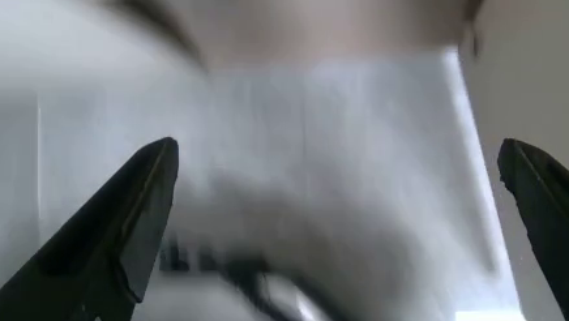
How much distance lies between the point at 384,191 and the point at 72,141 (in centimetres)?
60.6

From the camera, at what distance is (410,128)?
0.71m

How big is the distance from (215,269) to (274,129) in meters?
0.30

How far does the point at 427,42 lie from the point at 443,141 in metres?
0.17

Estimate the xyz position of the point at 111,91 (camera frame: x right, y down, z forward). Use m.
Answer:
(-0.328, -0.131, 0.836)

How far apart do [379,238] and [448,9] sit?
1.244ft

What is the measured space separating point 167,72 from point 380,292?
1.643ft

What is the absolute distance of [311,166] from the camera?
75.4 cm

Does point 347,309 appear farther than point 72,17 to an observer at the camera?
Yes

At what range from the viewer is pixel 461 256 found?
2.283 feet

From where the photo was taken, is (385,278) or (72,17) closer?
(72,17)

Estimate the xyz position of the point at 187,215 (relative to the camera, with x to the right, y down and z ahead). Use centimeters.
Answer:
(-18.0, 10.4, 81.0)

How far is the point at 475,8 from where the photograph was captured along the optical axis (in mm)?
469

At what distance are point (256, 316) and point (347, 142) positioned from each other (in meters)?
0.34

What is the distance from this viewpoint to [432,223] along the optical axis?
706mm

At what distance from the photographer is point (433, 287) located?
707mm

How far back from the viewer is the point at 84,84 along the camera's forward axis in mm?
721

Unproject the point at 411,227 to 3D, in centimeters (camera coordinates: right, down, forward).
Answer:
(21.7, 11.4, 71.4)

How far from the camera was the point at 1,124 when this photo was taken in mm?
826

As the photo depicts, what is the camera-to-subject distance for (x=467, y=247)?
69.5 centimetres

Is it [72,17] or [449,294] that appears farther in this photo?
[449,294]
